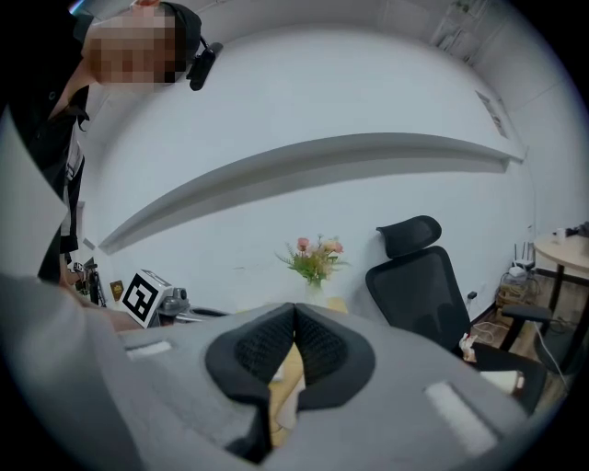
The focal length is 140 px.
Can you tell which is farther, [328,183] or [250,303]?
[250,303]

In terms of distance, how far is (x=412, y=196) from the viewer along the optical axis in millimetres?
632

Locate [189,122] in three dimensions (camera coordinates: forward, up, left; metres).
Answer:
(0.593, 0.694, 0.661)

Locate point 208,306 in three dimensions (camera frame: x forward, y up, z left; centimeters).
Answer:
(77.2, -48.0, 57.8)

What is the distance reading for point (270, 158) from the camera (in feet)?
1.995

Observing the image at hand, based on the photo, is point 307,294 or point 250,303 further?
point 250,303

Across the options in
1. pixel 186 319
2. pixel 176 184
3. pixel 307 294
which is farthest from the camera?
pixel 176 184

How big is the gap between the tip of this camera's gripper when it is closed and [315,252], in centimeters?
30.2

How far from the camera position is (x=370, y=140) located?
552 mm

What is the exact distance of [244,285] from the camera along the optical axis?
2.424ft

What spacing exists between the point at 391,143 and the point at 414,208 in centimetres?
37.7

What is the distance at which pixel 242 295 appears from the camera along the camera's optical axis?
742 mm

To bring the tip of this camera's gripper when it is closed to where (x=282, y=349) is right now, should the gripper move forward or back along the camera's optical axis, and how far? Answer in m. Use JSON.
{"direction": "back", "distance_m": 0.024}

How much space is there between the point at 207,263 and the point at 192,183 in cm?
47.3

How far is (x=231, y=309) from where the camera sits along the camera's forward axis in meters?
0.753

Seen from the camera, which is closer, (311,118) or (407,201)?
(311,118)

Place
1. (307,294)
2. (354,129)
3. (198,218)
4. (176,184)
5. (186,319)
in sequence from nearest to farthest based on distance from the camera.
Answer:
(186,319), (307,294), (354,129), (176,184), (198,218)

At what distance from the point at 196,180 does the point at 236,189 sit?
8.62 inches

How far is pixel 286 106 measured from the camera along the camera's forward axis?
1.744 ft

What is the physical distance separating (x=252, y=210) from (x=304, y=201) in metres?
0.278

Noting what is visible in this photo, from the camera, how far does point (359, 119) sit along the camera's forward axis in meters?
0.499

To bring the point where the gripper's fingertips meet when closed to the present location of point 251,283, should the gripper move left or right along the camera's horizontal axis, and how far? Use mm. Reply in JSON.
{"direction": "left", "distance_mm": 239}

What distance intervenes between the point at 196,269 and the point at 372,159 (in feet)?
4.070

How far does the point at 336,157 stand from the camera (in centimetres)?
66.9

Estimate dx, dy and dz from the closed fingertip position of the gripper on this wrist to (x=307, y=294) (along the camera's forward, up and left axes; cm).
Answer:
(33.0, -14.7, -4.7)

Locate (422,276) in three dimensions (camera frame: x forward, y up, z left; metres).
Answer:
(0.497, -0.195, -0.589)

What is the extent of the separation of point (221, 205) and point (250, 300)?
1.882 feet
